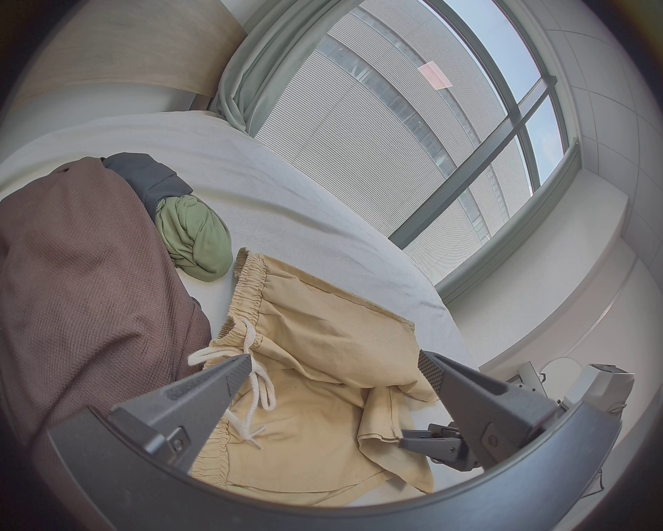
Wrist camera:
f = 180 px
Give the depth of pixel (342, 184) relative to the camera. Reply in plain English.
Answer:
Pixel (342, 184) has a depth from the camera of 46 inches.
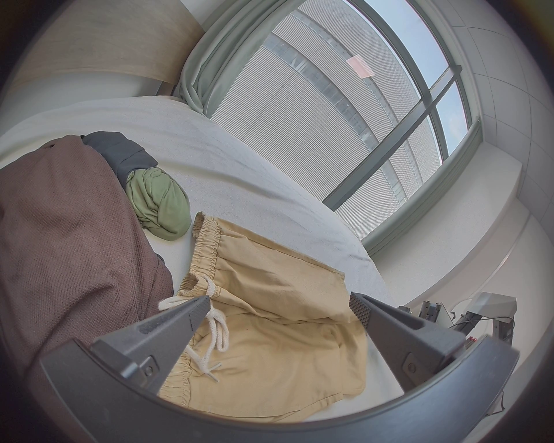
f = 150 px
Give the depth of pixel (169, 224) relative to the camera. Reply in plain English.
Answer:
Pixel (169, 224) has a depth from the camera of 7 inches.
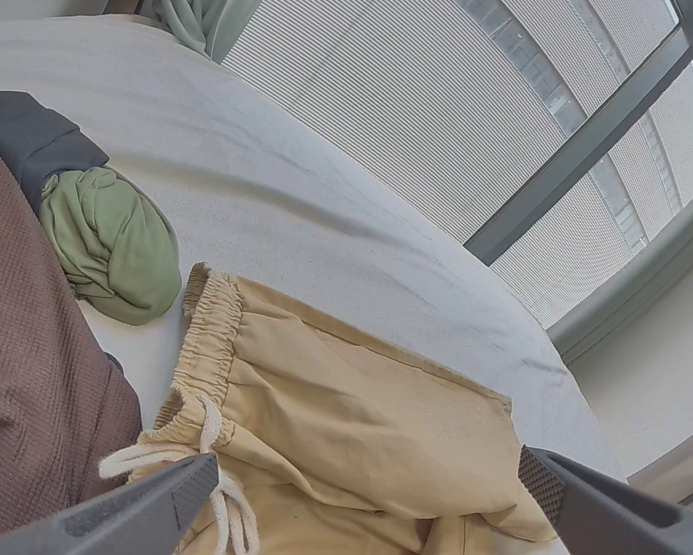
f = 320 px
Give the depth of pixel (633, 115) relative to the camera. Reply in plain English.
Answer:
Pixel (633, 115) has a depth from the camera of 39 inches.
